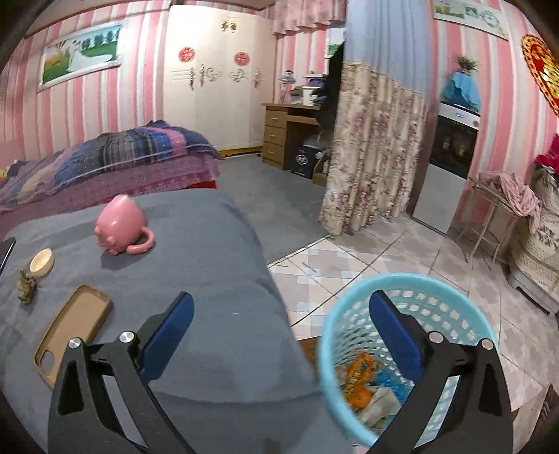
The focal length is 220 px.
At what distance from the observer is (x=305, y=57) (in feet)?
6.916

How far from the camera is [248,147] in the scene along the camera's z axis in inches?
114.16

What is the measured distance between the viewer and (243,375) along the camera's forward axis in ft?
0.507

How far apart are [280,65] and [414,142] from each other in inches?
92.90

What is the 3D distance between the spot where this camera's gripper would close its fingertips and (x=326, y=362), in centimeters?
9.5

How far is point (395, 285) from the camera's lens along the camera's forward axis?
266mm

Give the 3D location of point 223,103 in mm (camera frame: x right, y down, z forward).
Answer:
(-730, -1607, 2352)

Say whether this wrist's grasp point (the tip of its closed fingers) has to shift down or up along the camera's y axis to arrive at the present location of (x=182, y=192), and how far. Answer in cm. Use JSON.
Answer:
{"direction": "up", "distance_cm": 11.7}

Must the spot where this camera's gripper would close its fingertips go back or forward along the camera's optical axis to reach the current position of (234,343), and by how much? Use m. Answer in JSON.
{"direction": "forward", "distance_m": 0.052}

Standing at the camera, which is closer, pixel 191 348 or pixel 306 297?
pixel 191 348

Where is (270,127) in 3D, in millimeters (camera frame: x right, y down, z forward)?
(-112, -1147, 2255)

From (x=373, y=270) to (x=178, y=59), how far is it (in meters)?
2.804

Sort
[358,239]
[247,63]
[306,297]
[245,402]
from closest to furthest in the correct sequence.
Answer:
[245,402], [306,297], [358,239], [247,63]

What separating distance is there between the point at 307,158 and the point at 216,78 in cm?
156.9

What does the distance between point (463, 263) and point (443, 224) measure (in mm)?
401

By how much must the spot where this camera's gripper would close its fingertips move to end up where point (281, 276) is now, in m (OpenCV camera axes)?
(0.005, 0.179, 0.830)

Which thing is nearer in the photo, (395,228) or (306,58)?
(395,228)

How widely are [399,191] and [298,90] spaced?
5.707ft

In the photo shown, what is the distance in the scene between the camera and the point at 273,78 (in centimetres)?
258.2

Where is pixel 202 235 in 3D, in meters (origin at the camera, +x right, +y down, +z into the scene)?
(-0.121, 0.010, 0.322)

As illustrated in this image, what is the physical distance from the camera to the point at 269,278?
29.6cm

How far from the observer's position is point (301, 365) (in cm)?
17.2

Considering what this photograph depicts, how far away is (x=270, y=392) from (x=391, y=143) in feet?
4.255

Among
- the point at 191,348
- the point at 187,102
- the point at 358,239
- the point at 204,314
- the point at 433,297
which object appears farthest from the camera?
the point at 187,102

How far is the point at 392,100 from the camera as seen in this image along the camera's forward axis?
90.3 centimetres

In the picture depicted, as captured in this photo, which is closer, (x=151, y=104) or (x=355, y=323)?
(x=355, y=323)

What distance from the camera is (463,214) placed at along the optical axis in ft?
4.570
